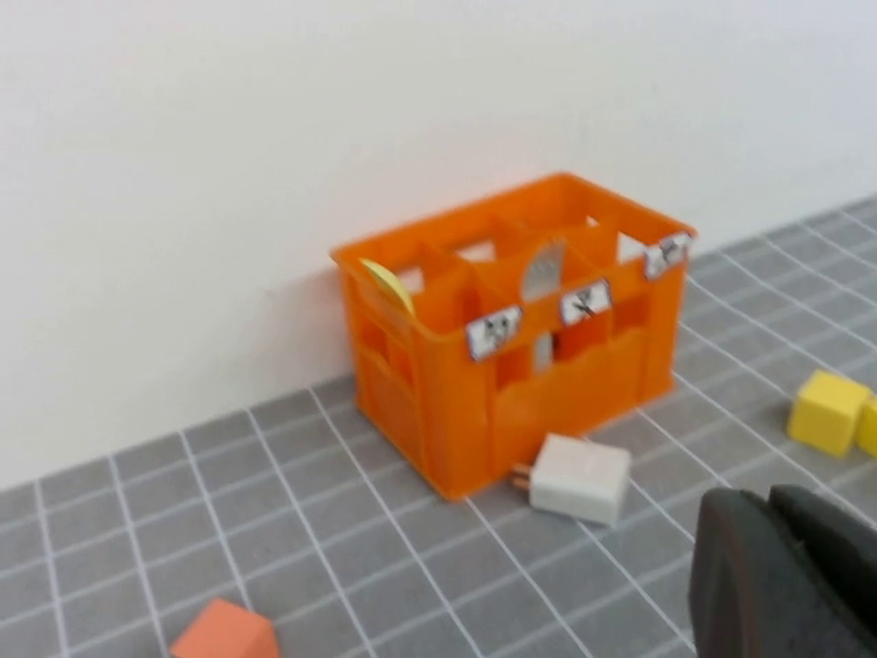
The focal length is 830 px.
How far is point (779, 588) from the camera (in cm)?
8.4
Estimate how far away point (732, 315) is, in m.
0.688
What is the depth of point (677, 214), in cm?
73.6
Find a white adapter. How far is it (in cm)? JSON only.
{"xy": [581, 479], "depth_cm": 50.0}
